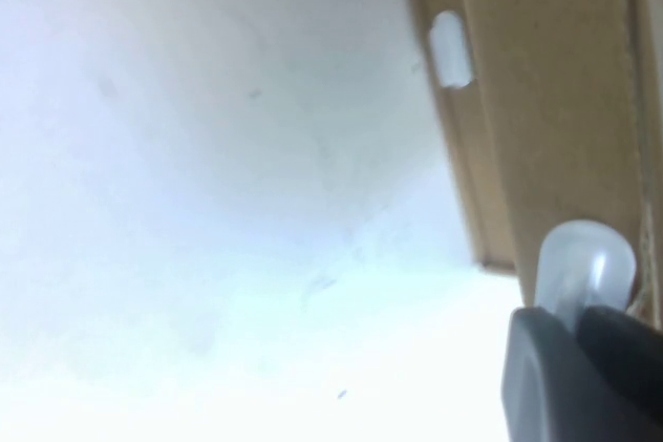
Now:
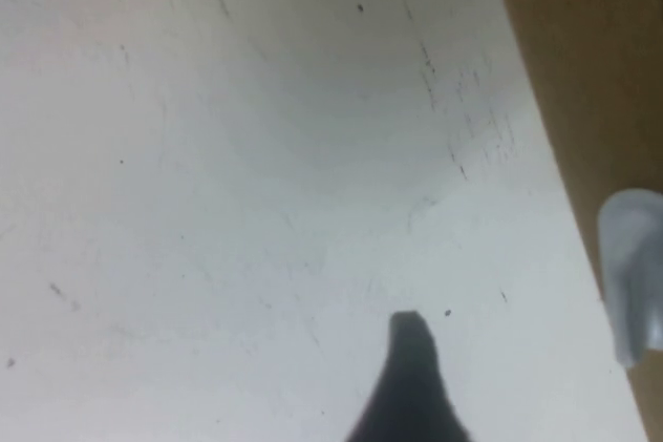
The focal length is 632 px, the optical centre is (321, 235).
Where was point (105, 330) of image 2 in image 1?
out of view
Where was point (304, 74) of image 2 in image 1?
[207, 152]
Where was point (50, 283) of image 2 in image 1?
out of view
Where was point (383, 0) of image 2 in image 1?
[292, 85]
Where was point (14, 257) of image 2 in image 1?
out of view
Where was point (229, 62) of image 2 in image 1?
[126, 138]
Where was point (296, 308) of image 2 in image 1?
[183, 396]
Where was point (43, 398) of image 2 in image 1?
out of view
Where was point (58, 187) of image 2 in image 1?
out of view
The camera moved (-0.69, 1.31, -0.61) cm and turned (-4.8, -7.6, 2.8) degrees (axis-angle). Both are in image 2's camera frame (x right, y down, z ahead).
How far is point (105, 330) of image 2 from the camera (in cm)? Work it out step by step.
Same point in image 1: out of view, so can't triangulate
Depth ≈ 20.9 cm
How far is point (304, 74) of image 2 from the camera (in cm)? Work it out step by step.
Same point in image 1: (207, 152)
Lens distortion: small
Without the rotation = (207, 152) rotated by (4.8, 7.6, -2.8) degrees = (286, 103)
Parallax in y = 103 - 74 = 29 px
Pixels from centre = 103 - 235 = -132 px
Depth = (focal length * move down - pixels from centre * move ahead) / parallax = (632 * 1.31 - (-132) * (-0.61)) / 29 = (827.92 - 80.52) / 29 = 747.4 / 29 = 25.8 cm
